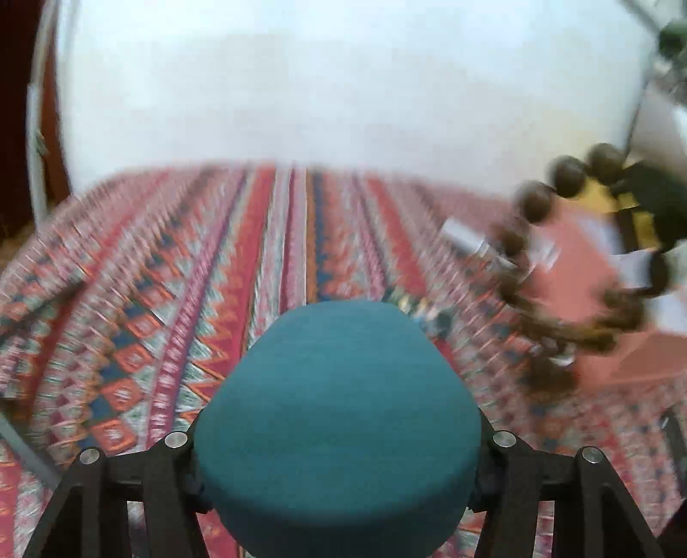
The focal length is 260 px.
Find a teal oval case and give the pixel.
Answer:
[337, 412]

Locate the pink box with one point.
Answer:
(576, 266)

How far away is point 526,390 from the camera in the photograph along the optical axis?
24.0 centimetres

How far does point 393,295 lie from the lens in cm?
31.5

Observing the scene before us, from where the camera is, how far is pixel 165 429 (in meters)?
0.157

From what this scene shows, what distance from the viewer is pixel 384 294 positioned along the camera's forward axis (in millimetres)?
316

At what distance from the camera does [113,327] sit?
205 mm

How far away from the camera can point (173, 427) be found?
16.0 cm
